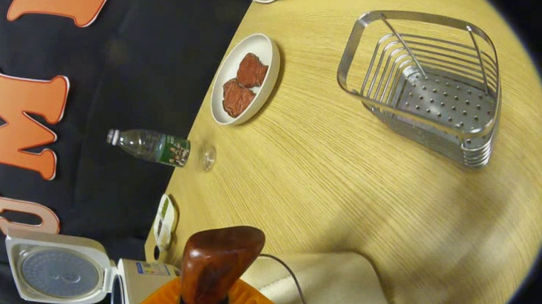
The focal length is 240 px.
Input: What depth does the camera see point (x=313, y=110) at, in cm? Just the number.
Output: 29.4
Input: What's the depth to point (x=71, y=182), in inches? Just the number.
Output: 20.6
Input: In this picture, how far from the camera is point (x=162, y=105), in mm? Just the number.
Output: 584
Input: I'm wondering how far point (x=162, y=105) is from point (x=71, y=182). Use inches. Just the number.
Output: 15.7
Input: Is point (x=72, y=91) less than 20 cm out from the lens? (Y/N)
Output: N
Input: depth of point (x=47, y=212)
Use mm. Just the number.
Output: 492
